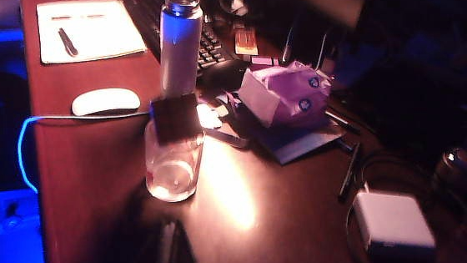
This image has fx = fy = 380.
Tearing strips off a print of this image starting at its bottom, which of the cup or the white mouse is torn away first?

the cup

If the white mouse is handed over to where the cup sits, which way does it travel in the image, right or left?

right

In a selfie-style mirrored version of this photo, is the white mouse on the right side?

yes

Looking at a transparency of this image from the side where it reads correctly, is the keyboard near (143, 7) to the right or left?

left

